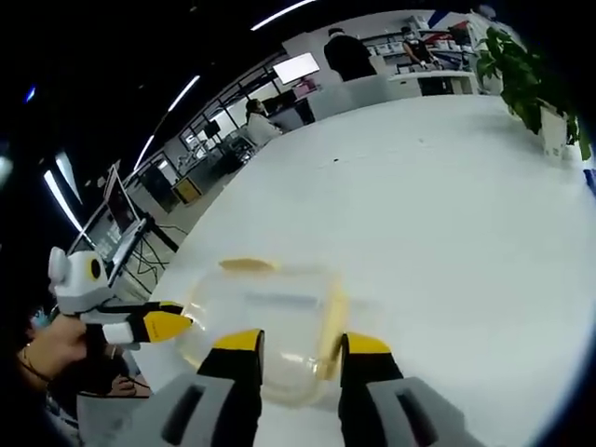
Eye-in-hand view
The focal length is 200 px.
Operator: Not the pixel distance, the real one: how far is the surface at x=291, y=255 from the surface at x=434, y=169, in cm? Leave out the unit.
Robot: 27.8
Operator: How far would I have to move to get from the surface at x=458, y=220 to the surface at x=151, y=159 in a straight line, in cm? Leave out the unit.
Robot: 649.5
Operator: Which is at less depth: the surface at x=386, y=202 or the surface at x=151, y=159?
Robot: surface at x=386, y=202
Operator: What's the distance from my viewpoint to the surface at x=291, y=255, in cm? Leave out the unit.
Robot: 27.9
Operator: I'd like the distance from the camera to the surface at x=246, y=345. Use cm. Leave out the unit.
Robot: 8.6
